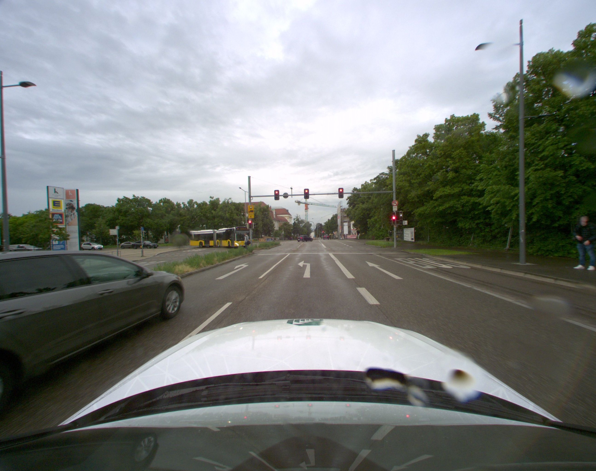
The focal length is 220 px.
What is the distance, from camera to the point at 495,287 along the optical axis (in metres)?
6.39

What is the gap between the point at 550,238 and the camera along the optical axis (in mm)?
11771

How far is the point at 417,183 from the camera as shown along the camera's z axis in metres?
27.1

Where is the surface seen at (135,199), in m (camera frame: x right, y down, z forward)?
(-44.23, -8.95, 59.25)

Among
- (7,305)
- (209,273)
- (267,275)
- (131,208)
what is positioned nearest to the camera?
(7,305)

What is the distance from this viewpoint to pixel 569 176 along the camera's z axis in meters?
11.1

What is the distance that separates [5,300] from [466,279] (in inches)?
396

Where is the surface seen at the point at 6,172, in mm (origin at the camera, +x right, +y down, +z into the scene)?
(-14705, -3024, 11090)

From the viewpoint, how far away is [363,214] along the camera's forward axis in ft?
173

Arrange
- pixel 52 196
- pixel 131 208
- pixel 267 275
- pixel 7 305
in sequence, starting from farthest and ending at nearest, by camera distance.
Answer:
pixel 131 208, pixel 52 196, pixel 267 275, pixel 7 305

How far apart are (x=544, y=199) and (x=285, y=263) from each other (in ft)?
45.6

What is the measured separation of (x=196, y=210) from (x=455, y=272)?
6974 cm

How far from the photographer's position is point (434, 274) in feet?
27.8

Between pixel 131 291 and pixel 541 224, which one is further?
pixel 541 224

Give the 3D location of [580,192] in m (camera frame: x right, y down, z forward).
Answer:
(12.36, -1.82, 9.91)

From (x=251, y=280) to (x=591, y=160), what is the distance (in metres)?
16.1

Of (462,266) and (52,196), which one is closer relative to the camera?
(462,266)

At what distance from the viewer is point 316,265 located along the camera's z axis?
421 inches

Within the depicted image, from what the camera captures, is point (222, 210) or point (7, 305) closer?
point (7, 305)

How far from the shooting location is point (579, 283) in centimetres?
635

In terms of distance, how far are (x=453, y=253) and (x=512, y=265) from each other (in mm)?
4848

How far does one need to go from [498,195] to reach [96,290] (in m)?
16.4

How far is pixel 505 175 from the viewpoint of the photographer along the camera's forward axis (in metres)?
13.1
